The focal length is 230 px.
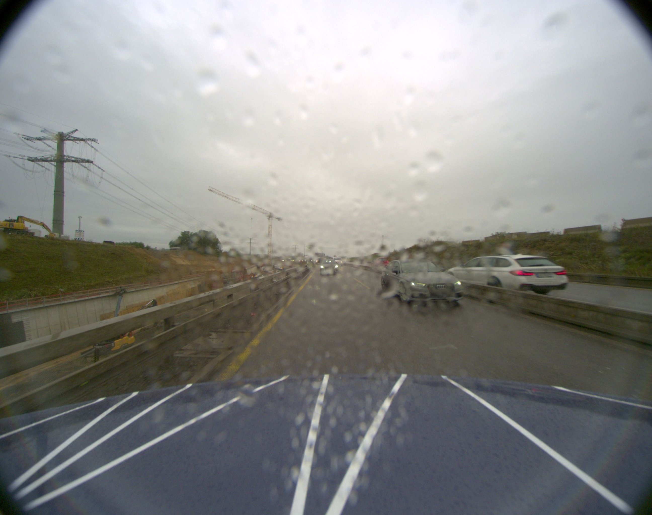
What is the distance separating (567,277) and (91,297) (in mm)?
54042

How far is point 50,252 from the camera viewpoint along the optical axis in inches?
1653

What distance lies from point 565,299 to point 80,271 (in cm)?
6342

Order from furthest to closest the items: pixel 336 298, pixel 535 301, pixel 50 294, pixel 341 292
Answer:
pixel 50 294, pixel 341 292, pixel 336 298, pixel 535 301

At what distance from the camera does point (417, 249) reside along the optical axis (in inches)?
1868

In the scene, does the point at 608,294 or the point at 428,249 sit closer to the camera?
the point at 608,294

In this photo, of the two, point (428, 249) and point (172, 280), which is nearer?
point (428, 249)

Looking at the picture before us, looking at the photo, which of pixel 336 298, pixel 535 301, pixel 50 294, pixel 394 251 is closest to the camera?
pixel 535 301

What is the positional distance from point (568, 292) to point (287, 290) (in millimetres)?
10002

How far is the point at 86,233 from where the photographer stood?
5777 cm

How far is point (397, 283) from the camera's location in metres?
8.07

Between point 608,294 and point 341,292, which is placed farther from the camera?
point 341,292

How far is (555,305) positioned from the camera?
16.9 ft

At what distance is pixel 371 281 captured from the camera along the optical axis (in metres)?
15.7

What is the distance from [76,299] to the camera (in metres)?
34.5

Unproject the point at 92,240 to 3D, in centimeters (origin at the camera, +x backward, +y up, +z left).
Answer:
(-5653, 484, 5796)

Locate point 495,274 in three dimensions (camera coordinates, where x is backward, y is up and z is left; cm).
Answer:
(-845, -53, -619)

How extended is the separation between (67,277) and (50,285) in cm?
385

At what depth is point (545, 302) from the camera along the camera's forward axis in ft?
21.3

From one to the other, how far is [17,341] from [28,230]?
1314 inches

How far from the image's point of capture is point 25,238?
41.2 meters

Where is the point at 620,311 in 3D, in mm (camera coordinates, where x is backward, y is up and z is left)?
(-6178, -1388, -7921)

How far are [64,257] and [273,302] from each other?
192 feet
